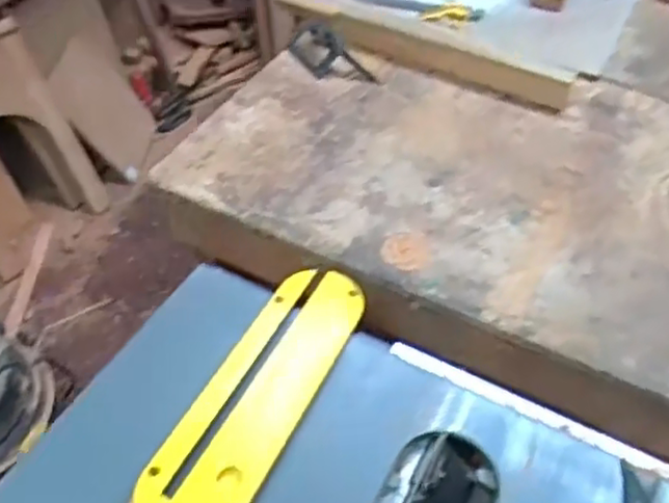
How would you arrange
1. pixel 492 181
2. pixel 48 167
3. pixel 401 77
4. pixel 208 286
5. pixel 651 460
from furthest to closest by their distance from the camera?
pixel 48 167 → pixel 401 77 → pixel 492 181 → pixel 208 286 → pixel 651 460

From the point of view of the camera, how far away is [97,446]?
63.3 cm

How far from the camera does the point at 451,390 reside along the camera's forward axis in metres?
0.732

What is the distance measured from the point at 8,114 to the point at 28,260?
43.7cm

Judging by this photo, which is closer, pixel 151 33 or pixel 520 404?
pixel 520 404

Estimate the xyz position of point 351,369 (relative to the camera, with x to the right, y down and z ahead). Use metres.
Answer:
(0.018, 0.123, 0.733)

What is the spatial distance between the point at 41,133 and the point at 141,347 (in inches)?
66.60

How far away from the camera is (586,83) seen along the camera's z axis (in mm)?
1213

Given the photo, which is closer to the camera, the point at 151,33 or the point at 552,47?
the point at 552,47

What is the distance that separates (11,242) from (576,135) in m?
1.657

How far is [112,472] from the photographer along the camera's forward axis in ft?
2.076

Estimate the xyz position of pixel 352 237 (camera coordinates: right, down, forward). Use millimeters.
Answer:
(23, -18, 905)

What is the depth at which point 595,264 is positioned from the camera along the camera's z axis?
0.894 metres

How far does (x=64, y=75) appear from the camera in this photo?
7.307ft

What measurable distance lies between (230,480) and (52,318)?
151.2 centimetres

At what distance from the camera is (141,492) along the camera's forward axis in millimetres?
604

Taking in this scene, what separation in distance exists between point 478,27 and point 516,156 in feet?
1.490

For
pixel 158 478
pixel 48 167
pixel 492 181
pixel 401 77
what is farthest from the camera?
pixel 48 167

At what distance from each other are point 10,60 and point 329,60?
1319 mm

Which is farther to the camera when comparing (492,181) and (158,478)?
(492,181)

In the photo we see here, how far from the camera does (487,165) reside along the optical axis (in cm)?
105.1

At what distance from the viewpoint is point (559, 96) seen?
1.124m

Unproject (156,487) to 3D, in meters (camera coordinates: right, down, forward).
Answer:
(-0.154, 0.205, 0.609)
